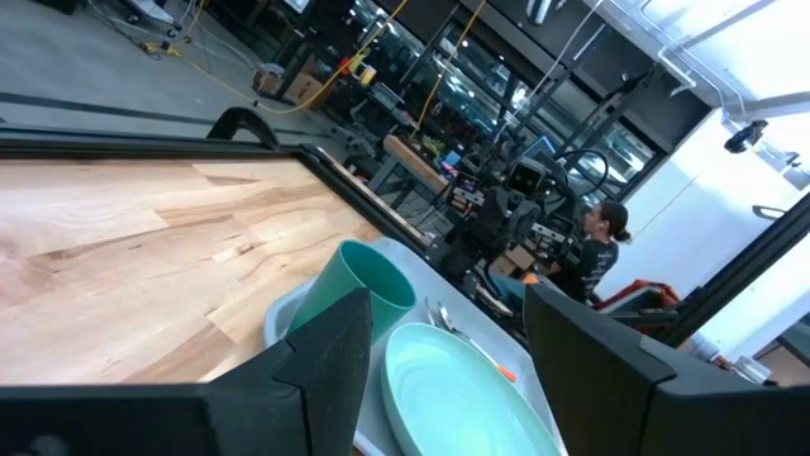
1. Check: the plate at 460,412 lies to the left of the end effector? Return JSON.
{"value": false}
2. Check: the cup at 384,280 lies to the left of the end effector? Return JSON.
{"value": true}
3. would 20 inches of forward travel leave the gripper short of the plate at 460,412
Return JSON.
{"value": false}
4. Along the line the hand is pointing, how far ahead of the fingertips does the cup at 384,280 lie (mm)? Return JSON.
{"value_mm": 235}
